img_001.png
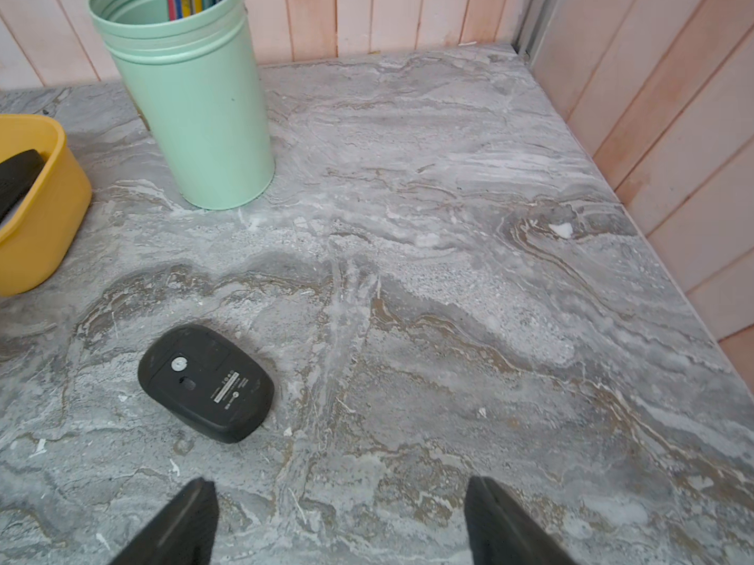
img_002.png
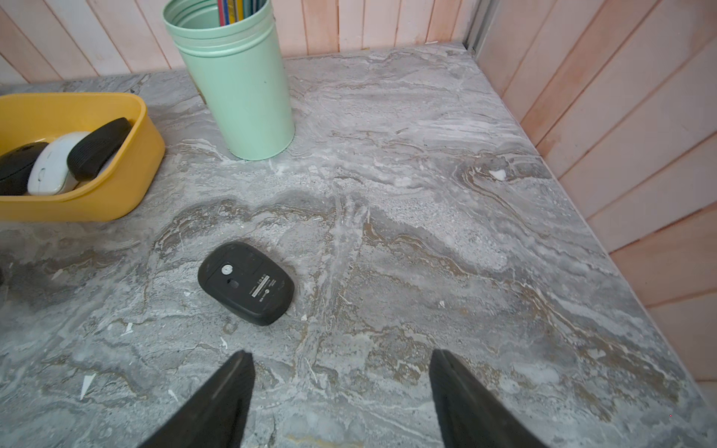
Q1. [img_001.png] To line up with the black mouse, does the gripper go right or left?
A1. left

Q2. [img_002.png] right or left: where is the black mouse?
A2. left

